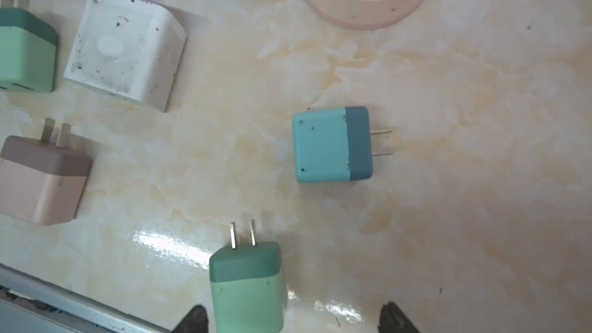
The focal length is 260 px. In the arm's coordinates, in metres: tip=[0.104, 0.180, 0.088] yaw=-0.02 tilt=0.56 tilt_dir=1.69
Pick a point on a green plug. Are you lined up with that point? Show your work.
Green plug: pixel (247, 283)
Spot straight below the gripper: (300, 263)
Gap right in the image ≈ -0.028 m
Gap up in the image ≈ -0.002 m
Image right, in the arm's axes = (cos(yaw), sin(yaw)) = (cos(-0.02), sin(-0.02)) = (1.000, -0.020)
Image up, in the arm's axes = (-sin(yaw), cos(yaw)) = (0.020, 1.000)
Move = gap right * image right + gap up * image up = -0.028 * (1.000, -0.020) + (-0.002) * (0.020, 1.000) = (-0.028, -0.001) m
New position = tip + move = (0.104, 0.180) + (-0.028, -0.001) = (0.076, 0.179) m
Distance to move = sqrt((-0.028)^2 + (-0.001)^2) = 0.028 m
Lined up (within 0.02 m)? 0.028 >= 0.02, so no
